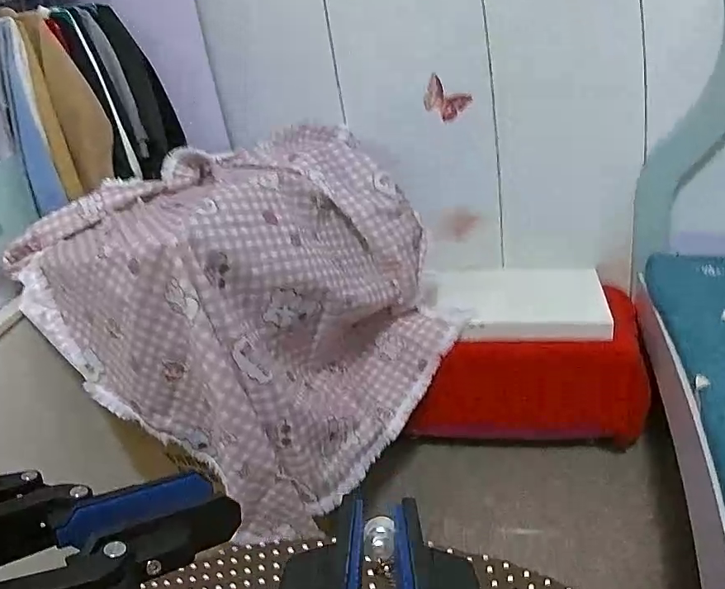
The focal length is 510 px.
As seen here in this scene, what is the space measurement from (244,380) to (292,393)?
0.117 meters

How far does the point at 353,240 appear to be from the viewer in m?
1.109

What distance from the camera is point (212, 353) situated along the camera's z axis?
2.571 feet

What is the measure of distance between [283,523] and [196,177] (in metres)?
0.793

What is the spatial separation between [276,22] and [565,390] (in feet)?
3.990

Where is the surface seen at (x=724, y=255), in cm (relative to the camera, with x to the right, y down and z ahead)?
(102.2, -15.9, 118.9)

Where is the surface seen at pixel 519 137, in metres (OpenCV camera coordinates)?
(0.402, -0.422, 1.251)

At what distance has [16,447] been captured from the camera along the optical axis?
31.90 inches

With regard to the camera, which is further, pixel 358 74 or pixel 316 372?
pixel 358 74

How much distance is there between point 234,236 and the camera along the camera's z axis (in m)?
0.828

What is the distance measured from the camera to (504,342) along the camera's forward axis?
1172 mm

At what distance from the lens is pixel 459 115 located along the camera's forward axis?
1267 millimetres

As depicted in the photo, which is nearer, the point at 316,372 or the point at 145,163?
the point at 316,372

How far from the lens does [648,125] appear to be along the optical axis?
44.34 inches

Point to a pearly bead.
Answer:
(380, 537)

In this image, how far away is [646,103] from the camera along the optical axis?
3.618 feet

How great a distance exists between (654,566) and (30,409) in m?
1.393

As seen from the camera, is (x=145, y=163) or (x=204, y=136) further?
(x=204, y=136)
